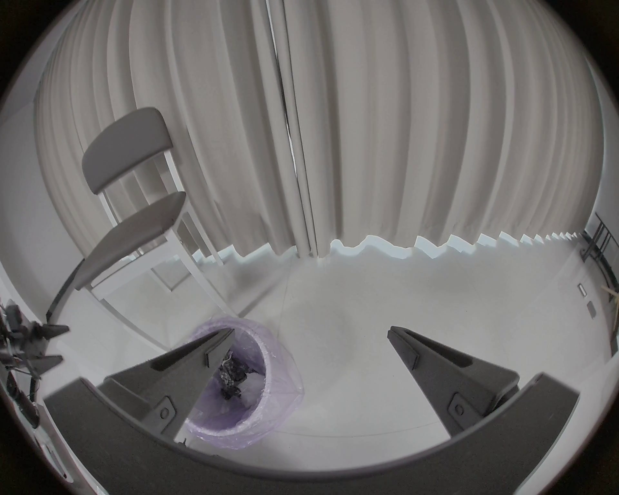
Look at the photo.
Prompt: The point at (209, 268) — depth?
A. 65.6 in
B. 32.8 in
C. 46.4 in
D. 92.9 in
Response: B.

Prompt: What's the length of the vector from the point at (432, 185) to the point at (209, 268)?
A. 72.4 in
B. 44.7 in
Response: B.

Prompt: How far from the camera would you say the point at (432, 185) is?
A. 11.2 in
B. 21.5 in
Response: B.

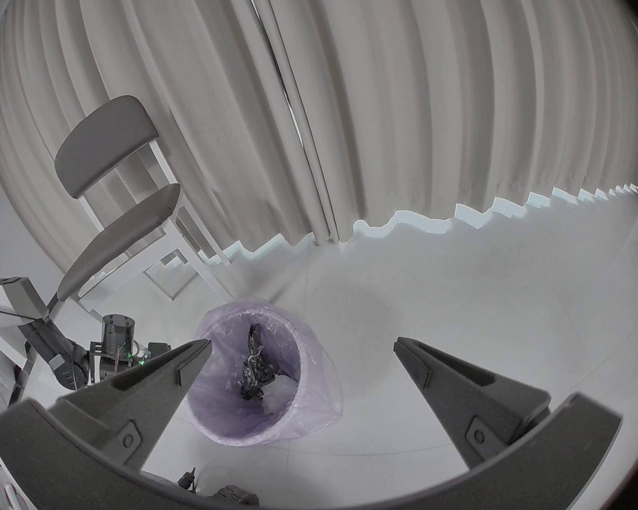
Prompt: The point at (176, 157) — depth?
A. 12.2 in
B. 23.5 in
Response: B.

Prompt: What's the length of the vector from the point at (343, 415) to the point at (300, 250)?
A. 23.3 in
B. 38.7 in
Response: A.

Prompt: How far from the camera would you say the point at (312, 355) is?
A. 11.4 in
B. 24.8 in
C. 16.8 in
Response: A.

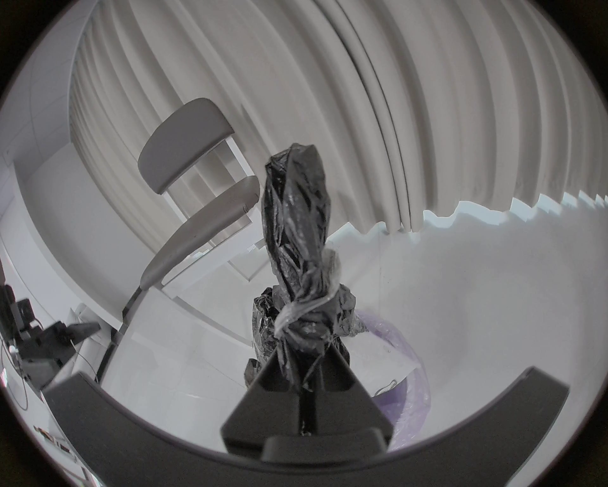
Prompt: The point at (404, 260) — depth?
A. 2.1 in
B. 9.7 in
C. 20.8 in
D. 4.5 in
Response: C.

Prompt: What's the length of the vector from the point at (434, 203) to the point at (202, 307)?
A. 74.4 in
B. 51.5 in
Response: B.

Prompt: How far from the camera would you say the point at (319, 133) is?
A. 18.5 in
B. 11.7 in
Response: A.

